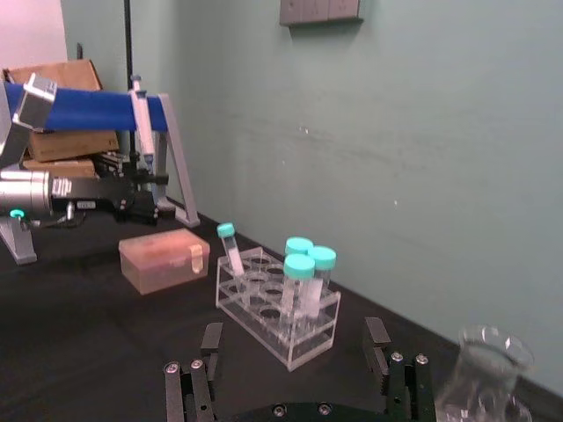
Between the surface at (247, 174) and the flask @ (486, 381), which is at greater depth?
the surface at (247, 174)

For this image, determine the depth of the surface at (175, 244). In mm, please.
~544 millimeters

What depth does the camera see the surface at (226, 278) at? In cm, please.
~55.2 centimeters

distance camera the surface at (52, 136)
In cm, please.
~173.8 centimeters

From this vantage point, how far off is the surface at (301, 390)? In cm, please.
~36.4 centimeters

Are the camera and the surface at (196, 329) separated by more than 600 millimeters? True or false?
false

